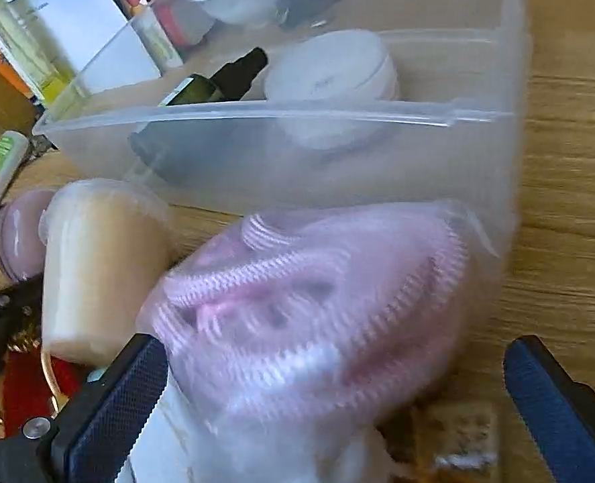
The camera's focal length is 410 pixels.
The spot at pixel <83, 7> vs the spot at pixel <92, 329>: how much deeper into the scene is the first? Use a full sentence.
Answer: The front-to-back separation from the spot at pixel <92, 329> back to the spot at pixel <83, 7> is 156 millimeters.
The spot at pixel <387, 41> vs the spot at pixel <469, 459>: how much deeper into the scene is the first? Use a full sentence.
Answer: The front-to-back separation from the spot at pixel <469, 459> back to the spot at pixel <387, 41> is 137 millimeters.
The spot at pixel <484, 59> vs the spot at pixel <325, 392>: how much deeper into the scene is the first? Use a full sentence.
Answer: The front-to-back separation from the spot at pixel <325, 392> back to the spot at pixel <484, 59> is 113 millimeters.
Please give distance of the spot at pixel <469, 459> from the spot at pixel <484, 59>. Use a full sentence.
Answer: The distance from the spot at pixel <469, 459> to the spot at pixel <484, 59> is 198 millimeters.
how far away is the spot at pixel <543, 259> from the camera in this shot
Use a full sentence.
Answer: The camera sees the spot at pixel <543, 259> at a depth of 133 millimeters.
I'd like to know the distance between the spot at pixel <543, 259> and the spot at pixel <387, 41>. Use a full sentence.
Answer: The Euclidean distance from the spot at pixel <543, 259> to the spot at pixel <387, 41> measures 173 millimeters.
